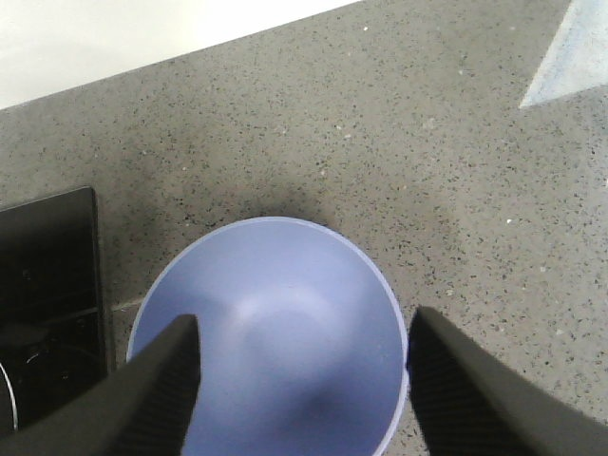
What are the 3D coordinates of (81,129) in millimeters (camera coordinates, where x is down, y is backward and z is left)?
(-78, -416, 201)

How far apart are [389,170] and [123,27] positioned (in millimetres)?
254

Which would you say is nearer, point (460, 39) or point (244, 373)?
point (244, 373)

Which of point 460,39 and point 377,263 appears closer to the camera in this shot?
point 377,263

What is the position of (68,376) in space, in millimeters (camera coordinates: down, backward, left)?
(111, -330, 168)

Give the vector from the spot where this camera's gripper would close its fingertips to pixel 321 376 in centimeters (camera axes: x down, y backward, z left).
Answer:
(7.0, -18.2, -0.8)

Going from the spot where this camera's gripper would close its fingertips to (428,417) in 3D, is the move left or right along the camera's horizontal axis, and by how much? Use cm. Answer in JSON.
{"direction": "right", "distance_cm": 2.6}

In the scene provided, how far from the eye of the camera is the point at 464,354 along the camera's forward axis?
0.293 feet

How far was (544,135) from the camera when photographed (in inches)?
13.93

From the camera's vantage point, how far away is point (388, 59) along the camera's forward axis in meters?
0.401

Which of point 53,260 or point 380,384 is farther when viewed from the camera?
point 53,260

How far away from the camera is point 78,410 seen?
0.240 feet

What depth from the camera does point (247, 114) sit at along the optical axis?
1.310 feet

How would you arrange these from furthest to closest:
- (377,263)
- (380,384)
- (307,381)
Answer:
(377,263) → (307,381) → (380,384)

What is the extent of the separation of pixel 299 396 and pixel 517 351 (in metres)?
0.142

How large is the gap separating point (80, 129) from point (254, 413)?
0.289m

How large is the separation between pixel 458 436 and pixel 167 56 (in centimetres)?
43.0

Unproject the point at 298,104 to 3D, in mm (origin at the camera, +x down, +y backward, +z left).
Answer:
(-97, -396, 8)

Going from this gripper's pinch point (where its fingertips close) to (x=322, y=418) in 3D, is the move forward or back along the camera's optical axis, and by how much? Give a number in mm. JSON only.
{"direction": "forward", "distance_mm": 167}

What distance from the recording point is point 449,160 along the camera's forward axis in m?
0.357

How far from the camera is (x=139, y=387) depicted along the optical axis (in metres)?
0.080

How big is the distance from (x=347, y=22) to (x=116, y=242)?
27.6cm

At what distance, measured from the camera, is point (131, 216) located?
0.378 m

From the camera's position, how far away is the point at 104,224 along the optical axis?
378mm

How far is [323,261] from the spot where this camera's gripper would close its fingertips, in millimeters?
174

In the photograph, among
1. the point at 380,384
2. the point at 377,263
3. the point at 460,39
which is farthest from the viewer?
the point at 460,39

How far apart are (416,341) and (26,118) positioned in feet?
1.459
